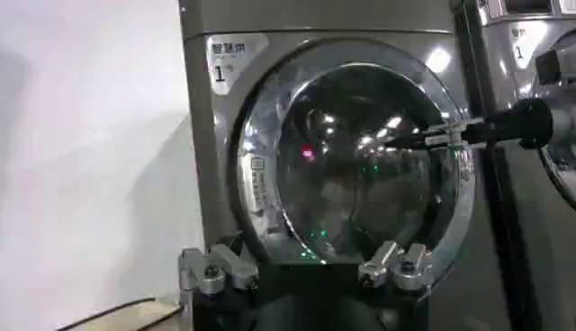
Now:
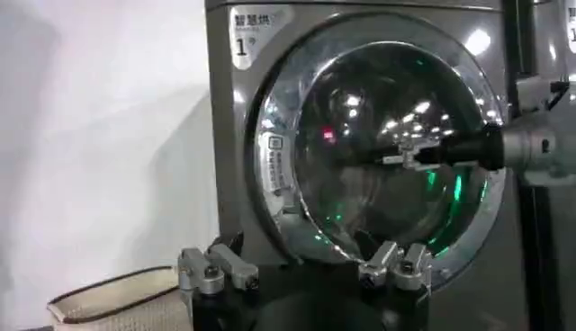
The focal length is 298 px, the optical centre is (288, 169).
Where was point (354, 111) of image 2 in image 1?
[330, 130]
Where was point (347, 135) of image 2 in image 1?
[326, 152]
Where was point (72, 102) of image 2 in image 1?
[45, 134]
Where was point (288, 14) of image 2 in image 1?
[262, 42]
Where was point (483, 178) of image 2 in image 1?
[455, 186]
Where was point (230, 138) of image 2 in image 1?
[213, 161]
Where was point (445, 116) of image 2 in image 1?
[416, 130]
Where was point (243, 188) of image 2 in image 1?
[227, 210]
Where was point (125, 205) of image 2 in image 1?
[104, 238]
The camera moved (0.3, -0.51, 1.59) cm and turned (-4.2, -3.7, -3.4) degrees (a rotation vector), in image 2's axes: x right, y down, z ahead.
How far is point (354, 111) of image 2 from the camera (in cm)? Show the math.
Same point in image 1: (330, 130)
Lens distortion: small
Corrected for the turn = (330, 130) rotated by (4.2, 3.7, 3.4) degrees = (353, 110)
Shift in x = 353 - 354 = -1 px, too small to triangulate
Estimated depth ≈ 57.8 cm
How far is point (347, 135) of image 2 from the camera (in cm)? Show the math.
Same point in image 1: (326, 152)
Lens distortion: small
Corrected for the turn = (326, 152) rotated by (4.2, 3.7, 3.4) degrees = (348, 133)
Shift in y = 133 - 135 = -2 px, too small to triangulate
Estimated depth ≈ 57.7 cm
